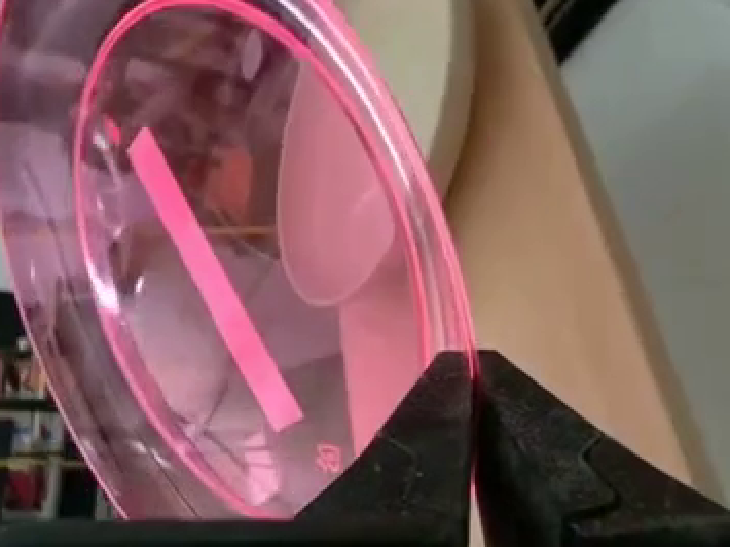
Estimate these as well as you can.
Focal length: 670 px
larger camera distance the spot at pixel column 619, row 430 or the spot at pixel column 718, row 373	spot at pixel column 718, row 373
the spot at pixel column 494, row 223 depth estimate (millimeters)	260
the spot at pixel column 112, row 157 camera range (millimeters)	166
